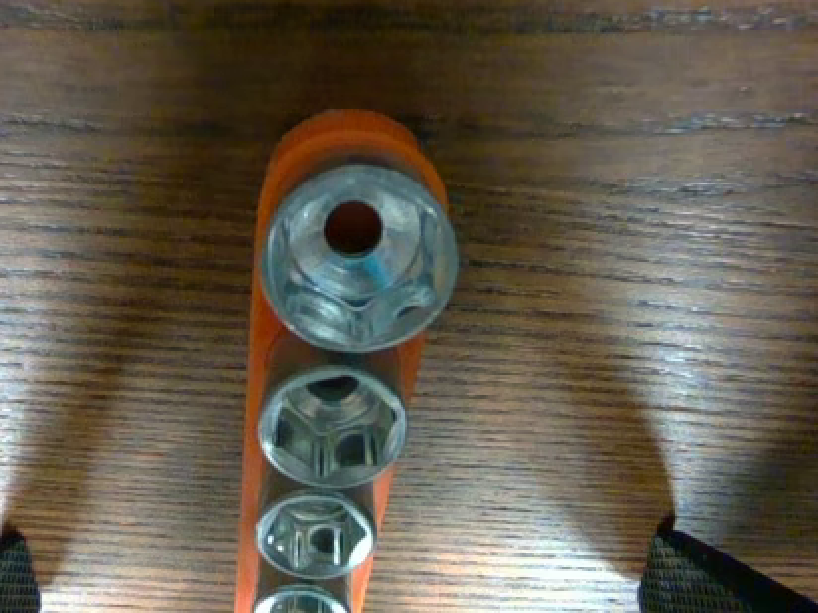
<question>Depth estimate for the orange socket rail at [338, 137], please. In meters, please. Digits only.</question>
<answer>0.059</answer>
